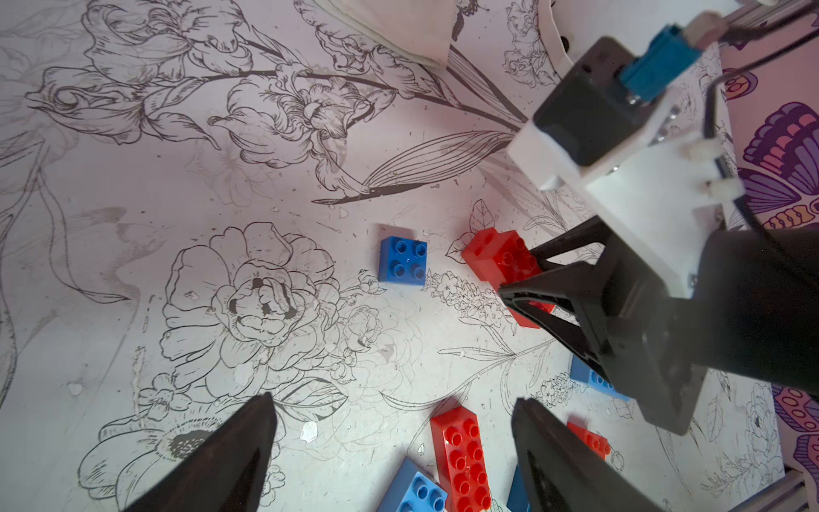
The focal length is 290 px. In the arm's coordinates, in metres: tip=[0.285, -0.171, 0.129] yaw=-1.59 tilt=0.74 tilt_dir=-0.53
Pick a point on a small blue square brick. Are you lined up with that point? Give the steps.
Small blue square brick: pixel (413, 493)
Spot straight below the gripper: (328, 355)
Error right in the image ≈ 0.058 m
Error up in the image ≈ -0.086 m
Image right, in the arm's axes = (cos(yaw), sin(yaw)) = (cos(-1.59), sin(-1.59)) = (-0.019, -1.000)
Image up, in the arm's axes = (-sin(yaw), cos(yaw)) = (1.000, -0.019)
Move = error right · image right + error up · image up = 0.058 · (-0.019, -1.000) + (-0.086) · (1.000, -0.019) = (-0.087, -0.056) m
New position = tip + move = (0.285, -0.171) + (-0.087, -0.056) = (0.198, -0.227) m
Length of the move = √((-0.087)² + (-0.056)²) = 0.103 m
Lined up (within 0.02 m)? 0.103 ≥ 0.02, so no
